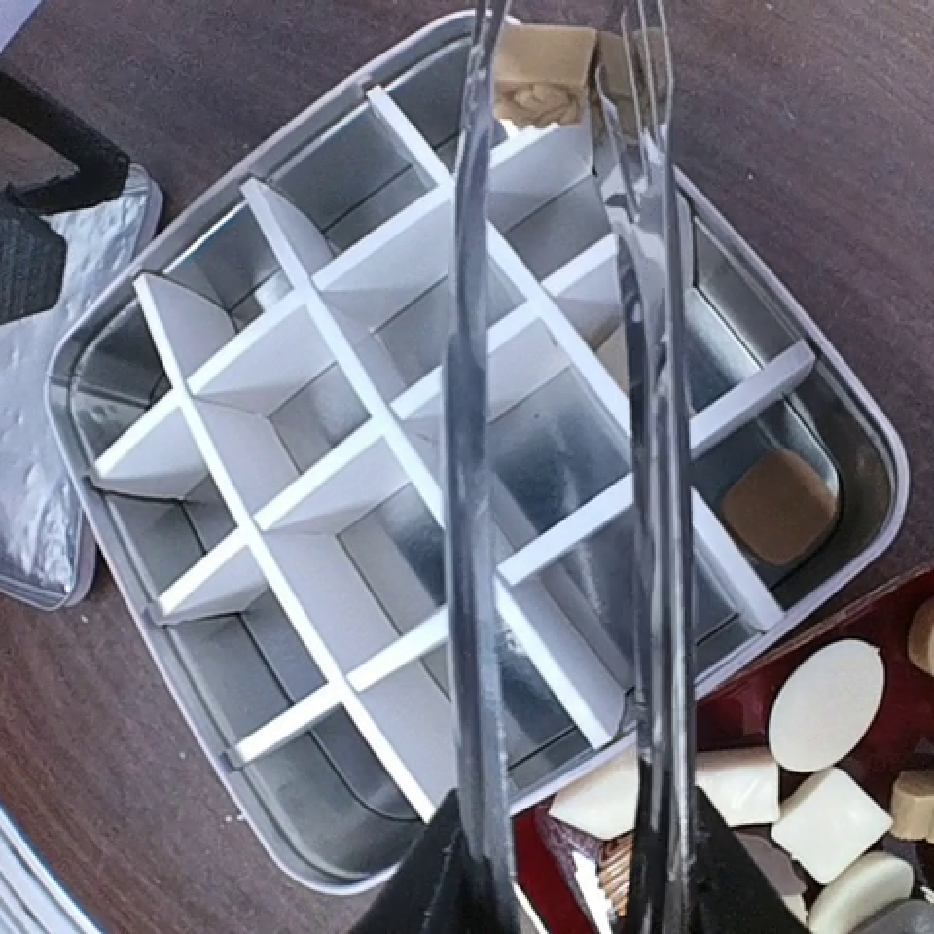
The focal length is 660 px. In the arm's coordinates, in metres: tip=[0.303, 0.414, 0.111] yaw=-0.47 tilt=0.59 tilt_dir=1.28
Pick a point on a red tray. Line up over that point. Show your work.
Red tray: at (732, 718)
Spot straight below the gripper: (601, 744)
Offset right in the picture ~ 0.033 m
Offset up in the picture ~ -0.006 m (measured parallel to the ground, though from here the point appears above the landing spot)
Picture right, in the arm's axes = (cos(yaw), sin(yaw)) = (cos(-0.47), sin(-0.47)) = (0.892, -0.453)
Picture up, in the arm's axes = (-sin(yaw), cos(yaw)) = (0.453, 0.892)
Move = offset right * picture right + offset up * picture up = 0.033 * (0.892, -0.453) + (-0.006) * (0.453, 0.892) = (0.027, -0.020) m
New position = tip + move = (0.303, 0.414) + (0.027, -0.020) = (0.330, 0.394) m
Length of the move = sqrt(0.027**2 + (-0.020)**2) = 0.034 m
Lined up already (within 0.02 m)? 0.034 >= 0.02, so no
